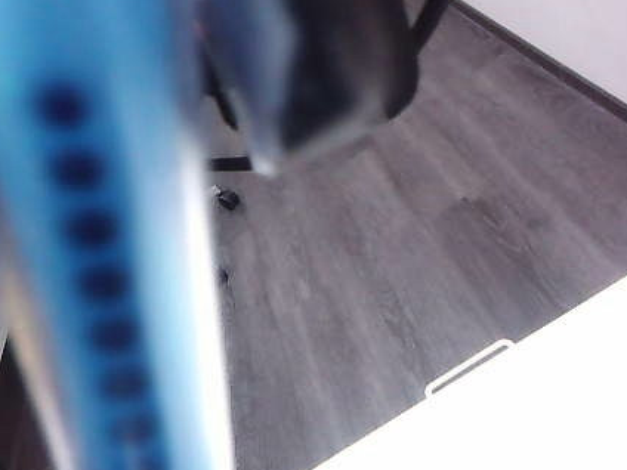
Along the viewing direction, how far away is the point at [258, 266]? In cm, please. Around 227.4 cm.
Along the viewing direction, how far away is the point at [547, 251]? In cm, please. Around 158.6 cm.
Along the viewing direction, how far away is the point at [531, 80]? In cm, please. Around 208.6 cm.
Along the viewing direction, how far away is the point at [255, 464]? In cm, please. Around 166.8 cm.
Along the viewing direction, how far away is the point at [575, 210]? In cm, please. Around 162.6 cm.
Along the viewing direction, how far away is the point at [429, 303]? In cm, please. Around 169.1 cm.
